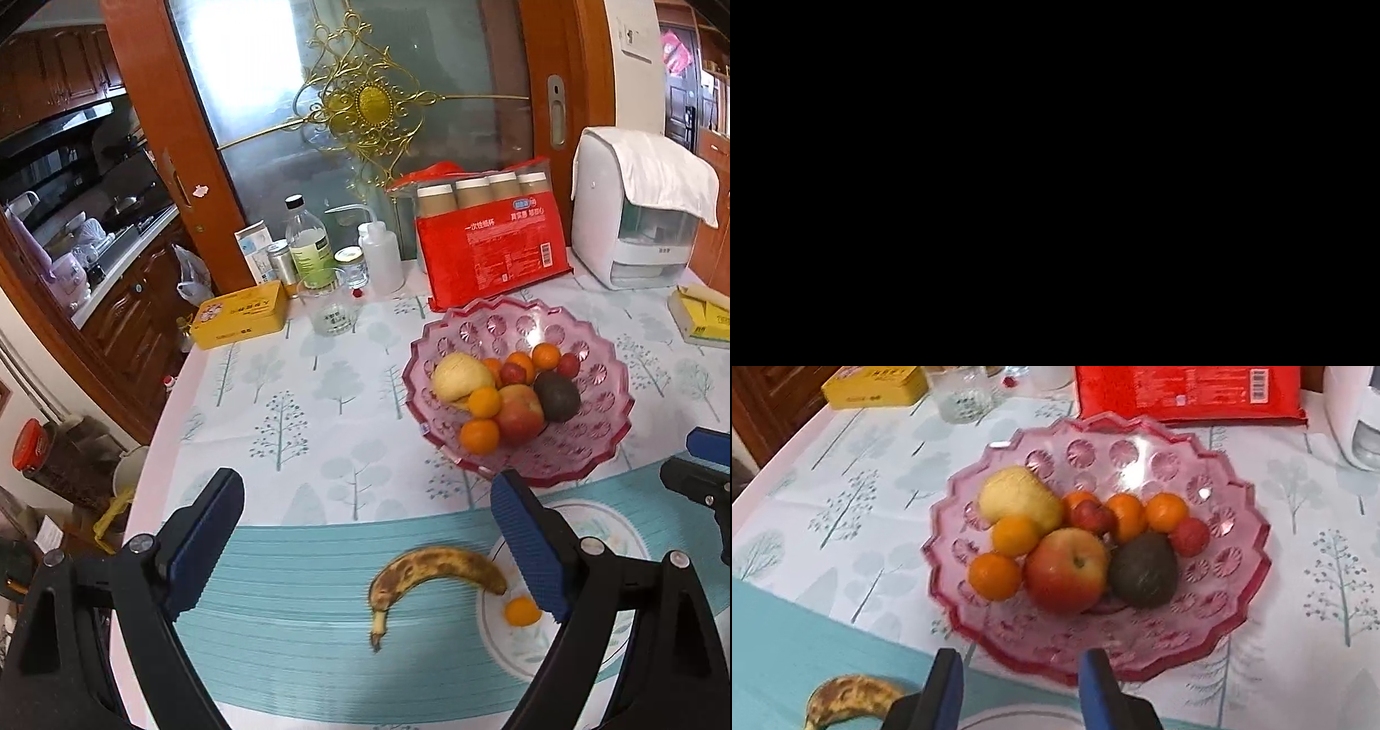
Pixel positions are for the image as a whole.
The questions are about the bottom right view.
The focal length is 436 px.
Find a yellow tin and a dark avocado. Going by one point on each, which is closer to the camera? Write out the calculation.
Yellow tin: pixel (876, 378), depth ≈ 62.4 cm
Dark avocado: pixel (1144, 569), depth ≈ 31.9 cm
Compare the depths: 31.9 < 62.4
Closer to the camera: dark avocado
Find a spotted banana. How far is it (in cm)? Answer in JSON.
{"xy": [848, 698], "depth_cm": 31.9}
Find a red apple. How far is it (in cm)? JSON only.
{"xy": [1066, 569], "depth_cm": 32.7}
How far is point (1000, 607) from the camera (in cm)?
33.9
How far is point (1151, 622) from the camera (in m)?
0.328
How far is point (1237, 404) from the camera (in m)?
0.450
